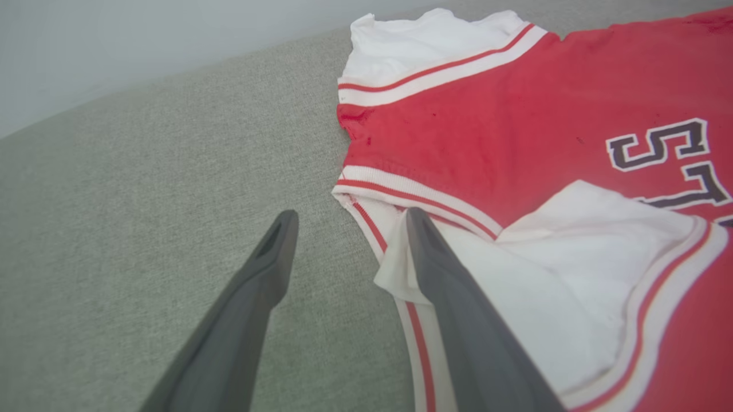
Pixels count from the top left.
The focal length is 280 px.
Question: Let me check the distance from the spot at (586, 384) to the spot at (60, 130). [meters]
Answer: 0.395 m.

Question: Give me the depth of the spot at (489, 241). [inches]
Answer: 5.5 in.

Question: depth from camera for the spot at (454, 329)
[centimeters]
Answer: 6.7 cm.

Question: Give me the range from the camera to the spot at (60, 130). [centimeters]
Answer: 22.8 cm.

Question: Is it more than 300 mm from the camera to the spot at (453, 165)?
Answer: No.

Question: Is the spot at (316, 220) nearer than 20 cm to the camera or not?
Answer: Yes.

